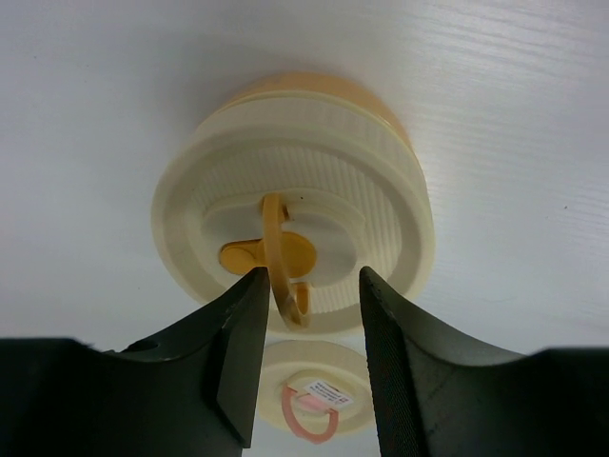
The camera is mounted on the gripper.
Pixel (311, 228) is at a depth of 14.1 centimeters.
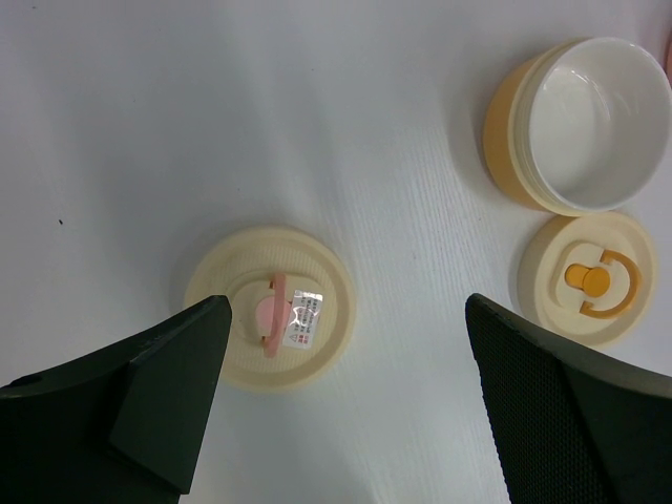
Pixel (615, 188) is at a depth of 28.9 centimeters.
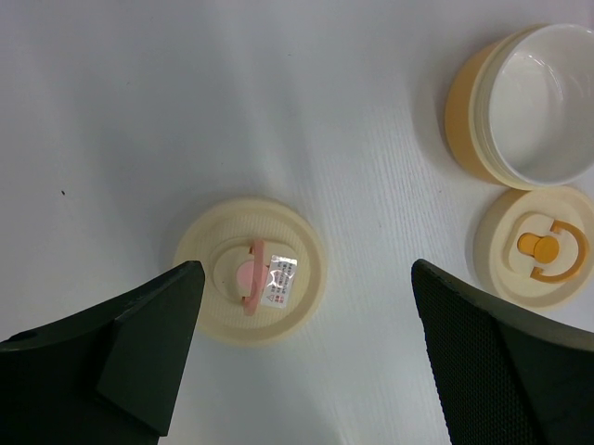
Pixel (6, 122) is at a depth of 23.5 centimeters.
